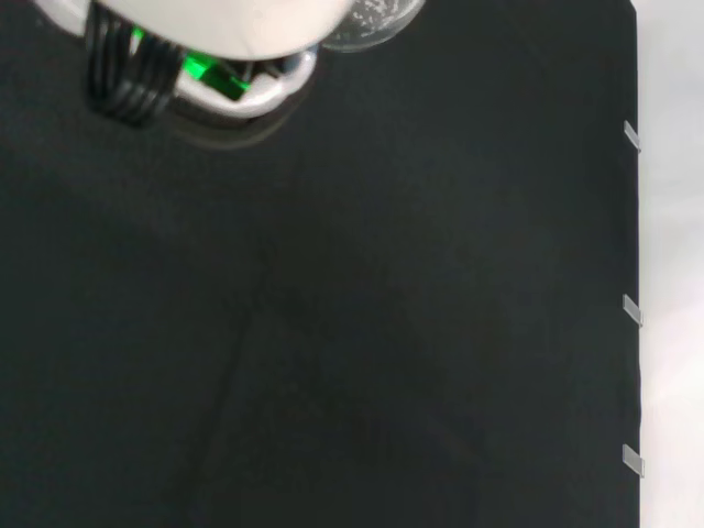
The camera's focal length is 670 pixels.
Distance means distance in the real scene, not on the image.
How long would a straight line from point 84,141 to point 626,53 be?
833 mm
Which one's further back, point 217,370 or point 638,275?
Point 638,275
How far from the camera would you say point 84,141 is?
320 mm
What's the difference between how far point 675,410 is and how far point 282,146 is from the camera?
295 mm
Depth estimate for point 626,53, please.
940 mm
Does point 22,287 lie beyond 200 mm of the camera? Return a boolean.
True
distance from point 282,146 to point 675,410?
532 mm
